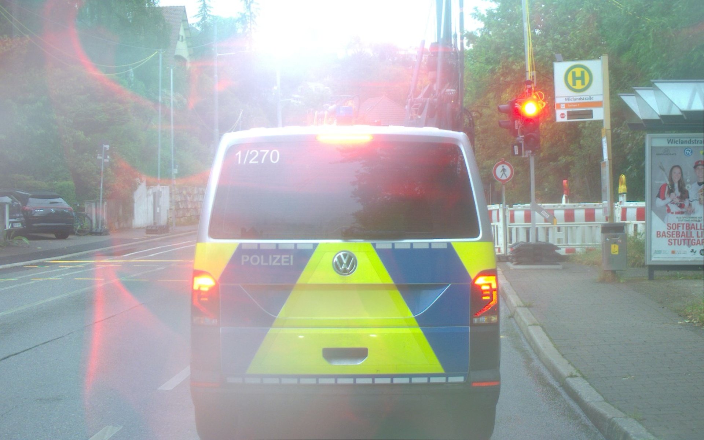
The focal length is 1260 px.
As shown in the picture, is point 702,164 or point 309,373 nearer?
point 309,373

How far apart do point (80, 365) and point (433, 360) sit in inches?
212

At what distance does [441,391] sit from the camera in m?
7.03

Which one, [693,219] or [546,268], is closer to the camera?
[693,219]

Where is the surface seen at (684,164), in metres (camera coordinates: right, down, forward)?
(5.04, -0.76, 18.93)

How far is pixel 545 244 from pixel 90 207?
24.0 m

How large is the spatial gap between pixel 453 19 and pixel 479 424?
2058 inches

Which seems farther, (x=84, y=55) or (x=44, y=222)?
(x=84, y=55)

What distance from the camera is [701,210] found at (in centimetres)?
1897

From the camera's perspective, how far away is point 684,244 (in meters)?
19.0

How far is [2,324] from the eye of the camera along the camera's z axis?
1459 cm

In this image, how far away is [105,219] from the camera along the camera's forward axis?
40.7 m

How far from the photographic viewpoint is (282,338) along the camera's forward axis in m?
6.98

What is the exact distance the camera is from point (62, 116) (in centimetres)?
3045

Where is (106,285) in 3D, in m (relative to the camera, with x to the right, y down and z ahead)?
(-3.88, 1.11, 20.03)

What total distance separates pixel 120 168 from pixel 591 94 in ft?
88.1

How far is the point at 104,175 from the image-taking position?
4271 cm

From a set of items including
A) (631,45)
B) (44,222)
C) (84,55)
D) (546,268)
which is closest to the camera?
(546,268)

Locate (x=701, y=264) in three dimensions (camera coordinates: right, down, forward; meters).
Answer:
(5.31, 0.74, 18.96)

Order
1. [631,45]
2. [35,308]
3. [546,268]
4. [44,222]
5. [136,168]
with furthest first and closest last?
[136,168] → [44,222] → [631,45] → [546,268] → [35,308]

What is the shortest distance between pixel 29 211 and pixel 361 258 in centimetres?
2935

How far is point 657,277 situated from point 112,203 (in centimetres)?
2433

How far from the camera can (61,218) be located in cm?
3652
